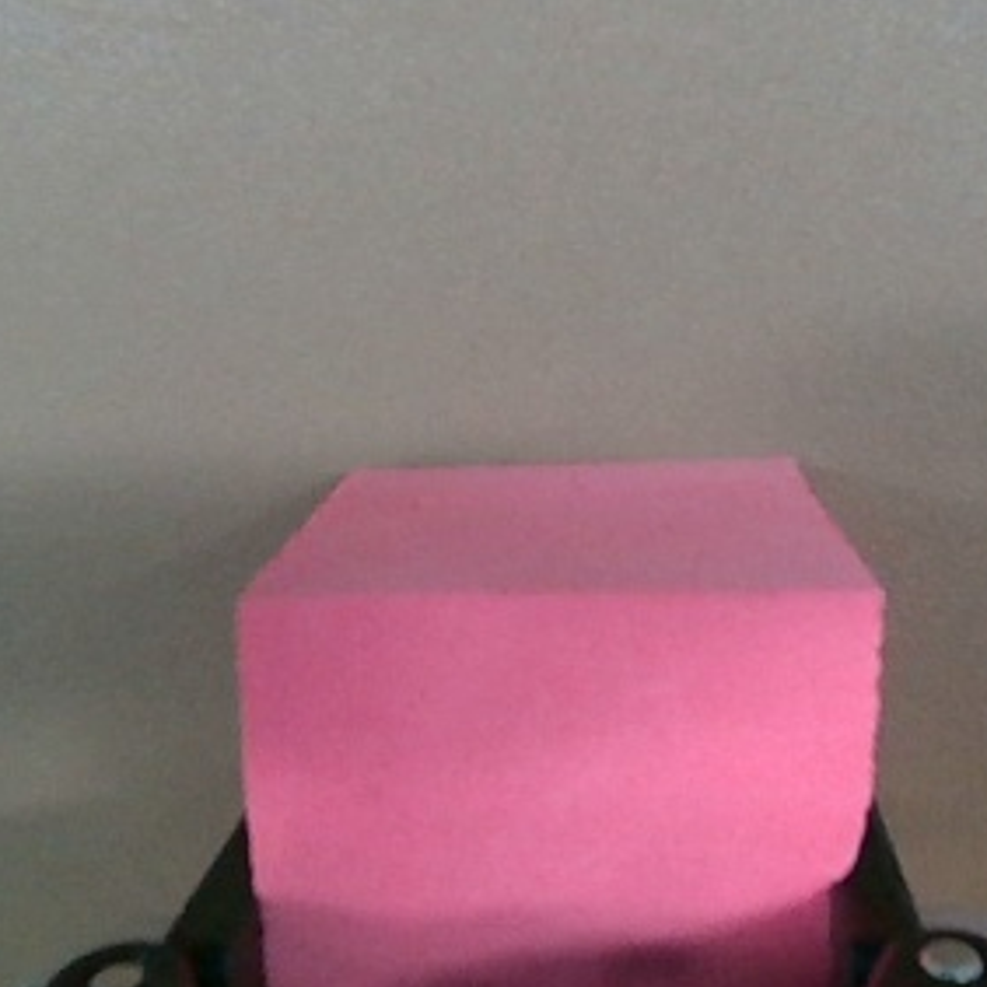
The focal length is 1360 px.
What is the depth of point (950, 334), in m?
0.179
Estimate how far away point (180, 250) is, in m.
0.183
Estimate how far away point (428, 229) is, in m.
0.181
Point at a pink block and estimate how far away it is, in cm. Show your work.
Location: (565, 705)
Edges: (250, 815), (866, 815)
Size in the image = 866 - 250 = 616 px
Actual size ~ 5.5 cm
Depth = focal length * actual size / size in the image = 1360 * 5.5 / 616 = 12.1 cm
